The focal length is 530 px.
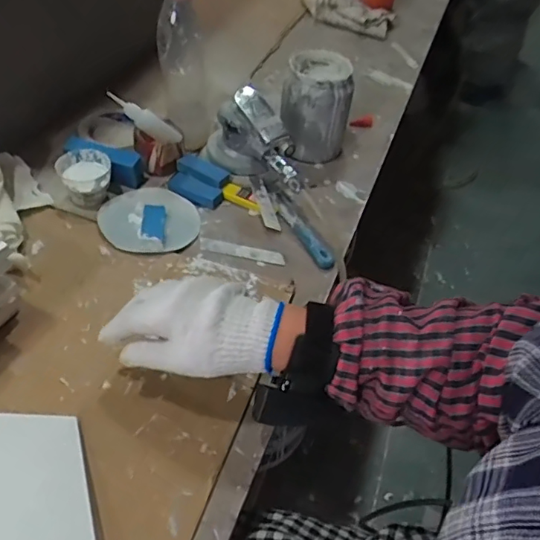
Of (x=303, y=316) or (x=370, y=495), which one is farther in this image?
(x=370, y=495)

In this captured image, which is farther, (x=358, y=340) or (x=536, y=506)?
(x=358, y=340)

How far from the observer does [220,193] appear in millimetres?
685

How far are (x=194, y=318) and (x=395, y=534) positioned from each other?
271mm

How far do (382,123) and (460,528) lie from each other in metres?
0.716

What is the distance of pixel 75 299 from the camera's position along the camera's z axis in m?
0.554

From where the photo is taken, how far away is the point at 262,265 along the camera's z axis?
61.9cm

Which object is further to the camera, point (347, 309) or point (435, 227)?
point (435, 227)

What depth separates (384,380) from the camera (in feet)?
1.320

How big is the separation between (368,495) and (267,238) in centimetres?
92.7

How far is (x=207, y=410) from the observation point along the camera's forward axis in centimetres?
48.9

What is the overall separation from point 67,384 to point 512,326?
1.246 feet

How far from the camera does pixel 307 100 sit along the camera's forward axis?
70.5cm

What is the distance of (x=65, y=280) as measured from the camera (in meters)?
0.572

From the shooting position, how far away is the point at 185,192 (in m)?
0.692

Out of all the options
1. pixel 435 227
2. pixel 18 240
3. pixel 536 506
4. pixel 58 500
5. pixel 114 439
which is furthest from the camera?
pixel 435 227

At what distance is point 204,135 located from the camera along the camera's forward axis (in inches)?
30.74

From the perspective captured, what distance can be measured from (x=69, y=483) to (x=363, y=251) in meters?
1.635

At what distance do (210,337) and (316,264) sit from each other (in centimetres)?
24.8

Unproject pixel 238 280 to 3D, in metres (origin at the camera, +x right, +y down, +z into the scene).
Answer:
(-0.035, 0.011, 0.597)

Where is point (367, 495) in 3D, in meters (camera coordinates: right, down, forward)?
(0.239, 0.554, 1.318)

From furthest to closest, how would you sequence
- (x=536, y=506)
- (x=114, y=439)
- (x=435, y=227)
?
(x=435, y=227)
(x=114, y=439)
(x=536, y=506)

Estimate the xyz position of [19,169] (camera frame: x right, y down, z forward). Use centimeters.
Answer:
(-31.5, -12.7, 67.2)
